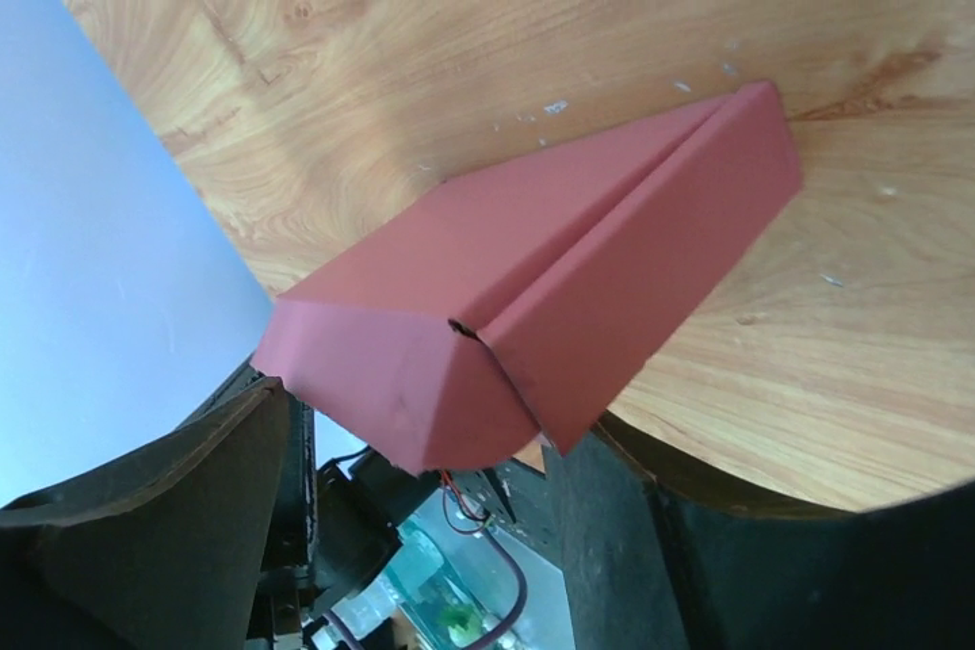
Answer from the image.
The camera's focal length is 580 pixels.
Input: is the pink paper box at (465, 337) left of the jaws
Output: no
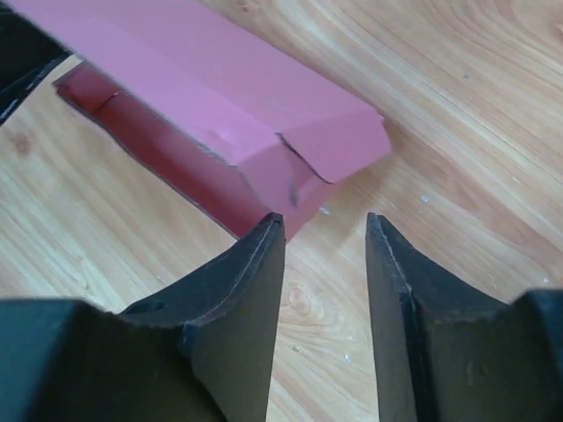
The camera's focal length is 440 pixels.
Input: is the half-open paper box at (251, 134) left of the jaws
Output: yes
